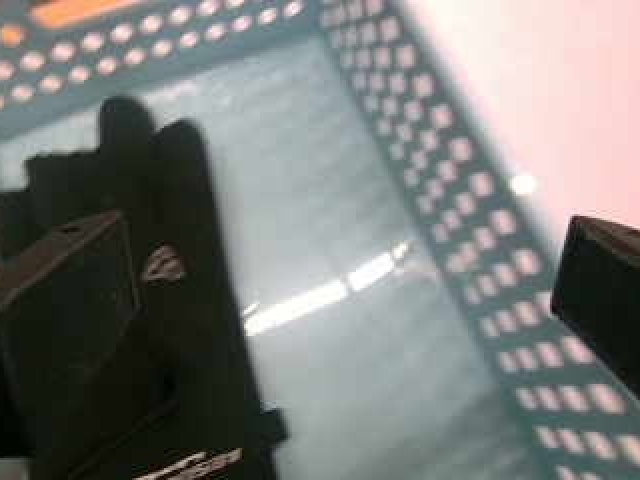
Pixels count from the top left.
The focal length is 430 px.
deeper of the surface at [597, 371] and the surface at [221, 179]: The surface at [221, 179].
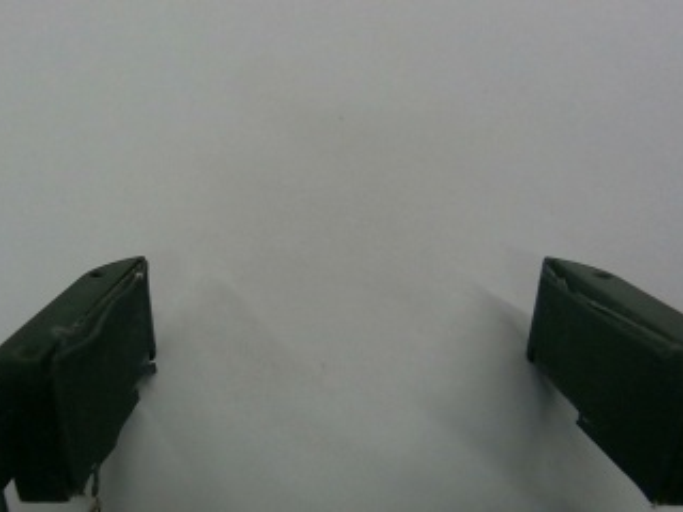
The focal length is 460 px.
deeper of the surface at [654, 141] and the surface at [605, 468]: The surface at [654, 141].
